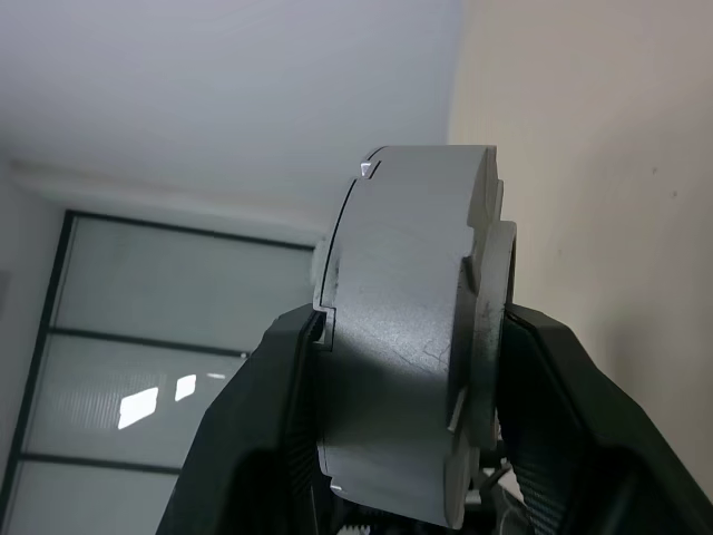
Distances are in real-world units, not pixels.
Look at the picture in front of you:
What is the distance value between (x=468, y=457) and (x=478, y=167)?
0.054 meters

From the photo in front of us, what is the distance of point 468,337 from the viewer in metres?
0.077

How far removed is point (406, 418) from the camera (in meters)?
0.074

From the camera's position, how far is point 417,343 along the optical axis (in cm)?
7.3

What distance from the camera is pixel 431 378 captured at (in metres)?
0.072

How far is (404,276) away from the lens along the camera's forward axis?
0.076 metres

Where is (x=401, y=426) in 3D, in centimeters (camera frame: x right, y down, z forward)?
(0.9, 2.7, 7.4)

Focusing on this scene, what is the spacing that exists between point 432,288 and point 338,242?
0.75 inches

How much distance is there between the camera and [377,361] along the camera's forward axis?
2.98 inches

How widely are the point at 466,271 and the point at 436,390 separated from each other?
0.021 m

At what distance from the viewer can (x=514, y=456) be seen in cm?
7.5

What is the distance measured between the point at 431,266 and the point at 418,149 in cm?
3.0

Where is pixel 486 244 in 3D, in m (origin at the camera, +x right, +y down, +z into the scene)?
(0.027, -0.005, 0.087)

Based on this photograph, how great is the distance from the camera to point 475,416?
78mm

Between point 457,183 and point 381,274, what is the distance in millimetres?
22

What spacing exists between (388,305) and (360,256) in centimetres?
1.0

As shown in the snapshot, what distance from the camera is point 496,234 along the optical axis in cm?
9.1

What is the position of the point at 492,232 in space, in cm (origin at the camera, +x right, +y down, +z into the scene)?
(2.9, -0.7, 9.1)
